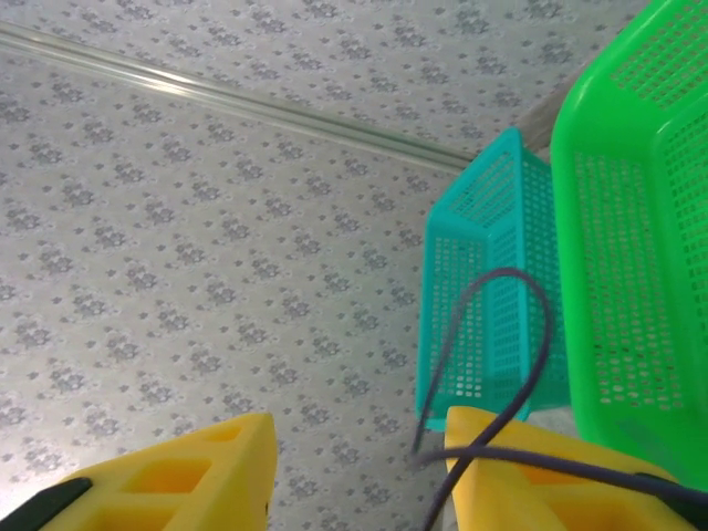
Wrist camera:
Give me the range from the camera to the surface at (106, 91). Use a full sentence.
The surface at (106, 91) appears at a camera distance of 74.8 centimeters.
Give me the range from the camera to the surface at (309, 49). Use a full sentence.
The surface at (309, 49) appears at a camera distance of 65.4 centimeters.
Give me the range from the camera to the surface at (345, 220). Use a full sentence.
The surface at (345, 220) appears at a camera distance of 81.4 centimeters.
